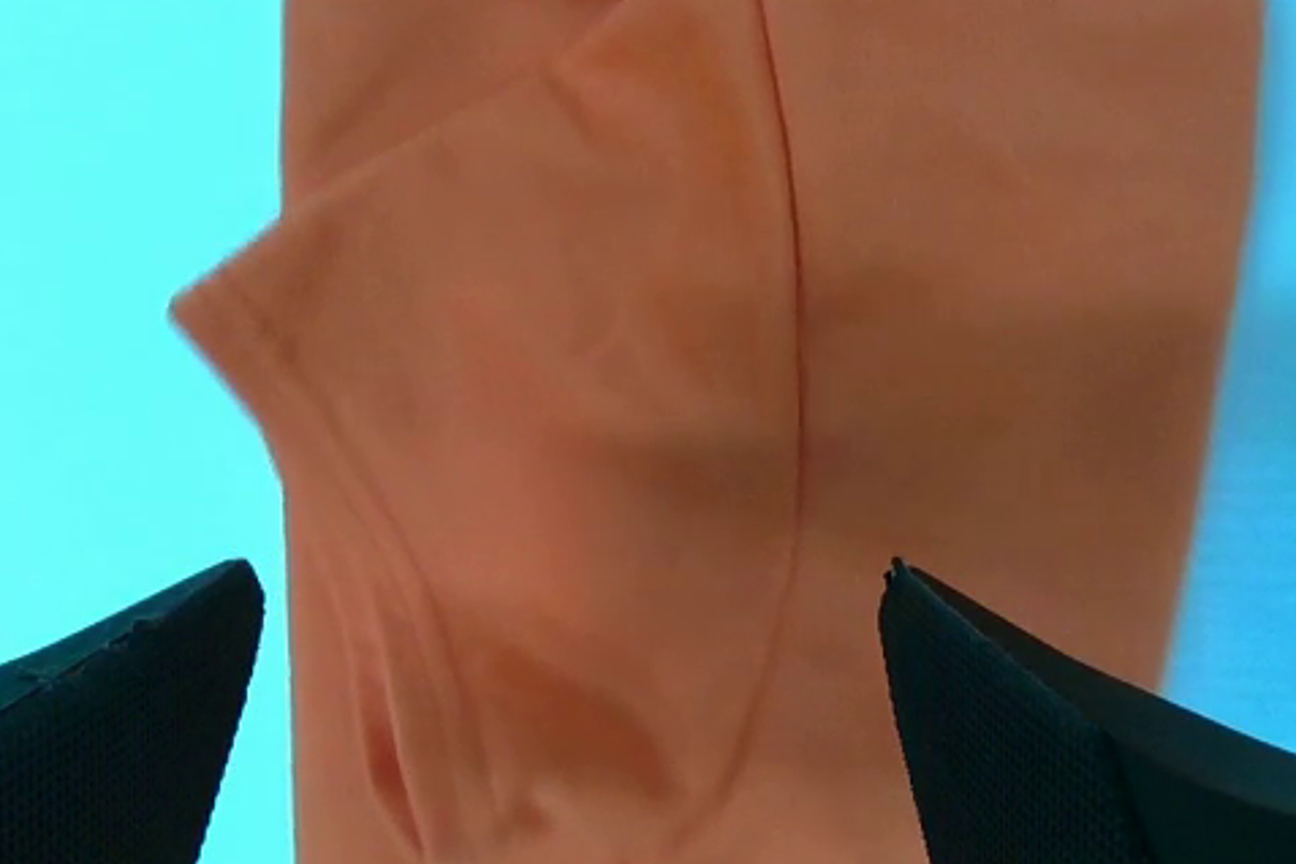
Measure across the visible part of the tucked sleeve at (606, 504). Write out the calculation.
Physical span ≈ 13.6 cm
Edges: (461, 115), (713, 790)
Apparent span = √((713 - 461)² + (790 - 115)²) = 721 px
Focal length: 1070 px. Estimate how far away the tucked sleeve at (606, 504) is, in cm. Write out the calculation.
Distance = focal length · physical span / apparent span = 1070 · 13.6 / 721 = 20.2 cm
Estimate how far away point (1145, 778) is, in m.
0.079
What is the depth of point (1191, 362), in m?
0.180
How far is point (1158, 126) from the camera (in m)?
0.175
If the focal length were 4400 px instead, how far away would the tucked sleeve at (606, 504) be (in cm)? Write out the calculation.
Distance = focal length · physical span / apparent span = 4400 · 13.6 / 721 = 83.0 cm
